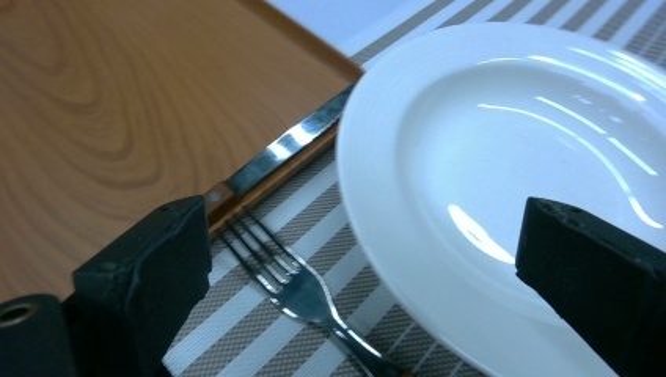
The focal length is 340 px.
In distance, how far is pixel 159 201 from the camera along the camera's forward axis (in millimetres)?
182

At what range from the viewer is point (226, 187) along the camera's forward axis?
7.01 inches

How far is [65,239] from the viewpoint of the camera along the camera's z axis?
0.171 m

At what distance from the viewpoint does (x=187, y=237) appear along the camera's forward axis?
3.02 inches

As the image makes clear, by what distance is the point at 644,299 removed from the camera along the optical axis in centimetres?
6.0

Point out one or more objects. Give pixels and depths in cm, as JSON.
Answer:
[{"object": "fork", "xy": [299, 289], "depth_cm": 16.3}]

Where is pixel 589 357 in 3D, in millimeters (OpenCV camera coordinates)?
(95, 63, 126)

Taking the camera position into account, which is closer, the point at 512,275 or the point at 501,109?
the point at 512,275

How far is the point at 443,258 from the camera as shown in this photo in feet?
0.493

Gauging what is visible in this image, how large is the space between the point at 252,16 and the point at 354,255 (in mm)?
203

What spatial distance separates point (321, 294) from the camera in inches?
6.39

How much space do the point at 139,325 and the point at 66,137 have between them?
0.197m

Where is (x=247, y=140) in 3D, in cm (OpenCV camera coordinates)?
(-5.1, -2.8, 20.4)

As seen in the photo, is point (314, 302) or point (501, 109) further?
point (501, 109)

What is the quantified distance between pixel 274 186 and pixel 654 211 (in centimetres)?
19.5

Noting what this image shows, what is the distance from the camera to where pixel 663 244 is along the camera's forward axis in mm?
162

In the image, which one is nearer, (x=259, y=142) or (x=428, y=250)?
(x=428, y=250)

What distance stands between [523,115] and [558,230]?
159mm
